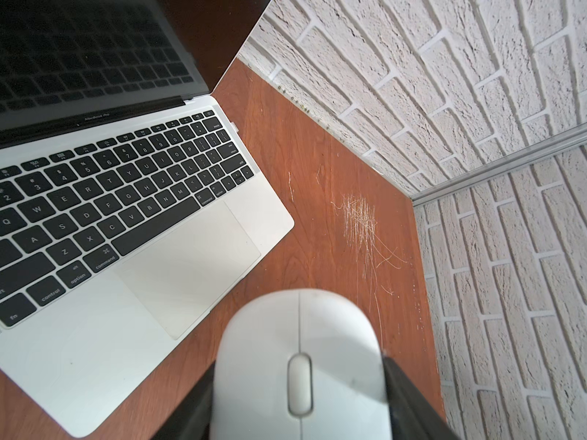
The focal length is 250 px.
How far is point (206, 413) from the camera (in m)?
0.074
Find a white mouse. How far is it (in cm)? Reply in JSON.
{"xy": [299, 370], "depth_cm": 7.6}
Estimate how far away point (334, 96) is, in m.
0.516
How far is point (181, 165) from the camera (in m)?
0.290
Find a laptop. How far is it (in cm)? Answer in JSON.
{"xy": [121, 208], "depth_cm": 23.8}
